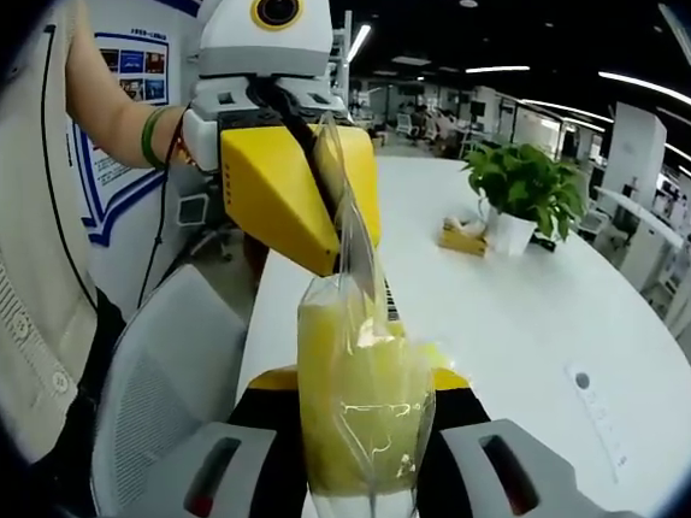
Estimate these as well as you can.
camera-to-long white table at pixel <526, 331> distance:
15.8 in
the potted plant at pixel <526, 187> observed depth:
18.9 in
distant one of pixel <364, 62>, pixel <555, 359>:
pixel <364, 62>
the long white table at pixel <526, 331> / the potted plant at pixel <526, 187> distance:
13.3 in
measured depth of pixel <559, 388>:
11.2 in
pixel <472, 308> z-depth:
18.6 in
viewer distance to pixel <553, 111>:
132.4 in
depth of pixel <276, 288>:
21.1 in
